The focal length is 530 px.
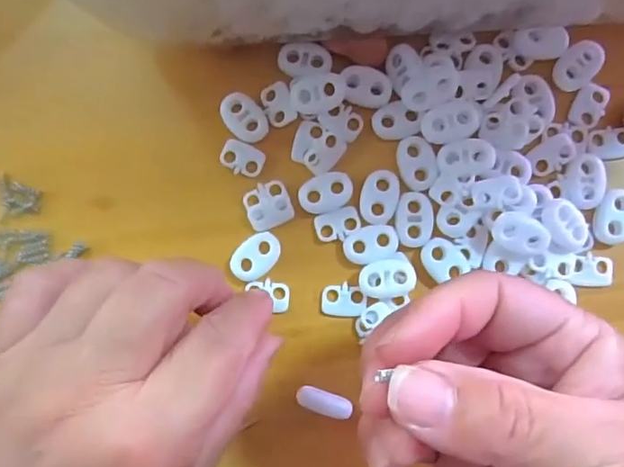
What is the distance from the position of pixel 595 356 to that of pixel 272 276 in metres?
0.121

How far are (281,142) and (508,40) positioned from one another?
0.104 meters

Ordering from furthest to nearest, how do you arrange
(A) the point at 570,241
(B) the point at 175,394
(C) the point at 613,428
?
(A) the point at 570,241, (B) the point at 175,394, (C) the point at 613,428

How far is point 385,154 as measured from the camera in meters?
0.218

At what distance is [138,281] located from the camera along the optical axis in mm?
161

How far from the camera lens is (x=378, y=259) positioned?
21.3 cm

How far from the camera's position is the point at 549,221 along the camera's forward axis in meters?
0.203

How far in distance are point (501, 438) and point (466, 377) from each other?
1.6cm

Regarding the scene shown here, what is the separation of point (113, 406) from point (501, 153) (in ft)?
0.550

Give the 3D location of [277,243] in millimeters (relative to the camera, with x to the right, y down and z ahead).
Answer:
(-14, 4, 217)

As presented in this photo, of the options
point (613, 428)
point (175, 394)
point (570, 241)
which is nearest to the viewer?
point (613, 428)

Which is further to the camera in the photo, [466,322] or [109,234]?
[109,234]

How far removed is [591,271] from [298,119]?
13.4 centimetres

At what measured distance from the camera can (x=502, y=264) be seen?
21.2cm

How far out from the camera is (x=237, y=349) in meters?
0.167

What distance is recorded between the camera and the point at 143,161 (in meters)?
0.231

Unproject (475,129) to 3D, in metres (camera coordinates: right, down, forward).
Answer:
(0.065, -0.042, 0.210)

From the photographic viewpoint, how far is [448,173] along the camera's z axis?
0.212m

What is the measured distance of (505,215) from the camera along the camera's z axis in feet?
0.667

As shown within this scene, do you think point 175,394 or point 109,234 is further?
point 109,234

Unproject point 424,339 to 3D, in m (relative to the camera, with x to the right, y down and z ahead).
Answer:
(0.030, 0.028, 0.138)

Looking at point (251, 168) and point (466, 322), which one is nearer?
point (466, 322)

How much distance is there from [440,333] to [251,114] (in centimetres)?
12.3
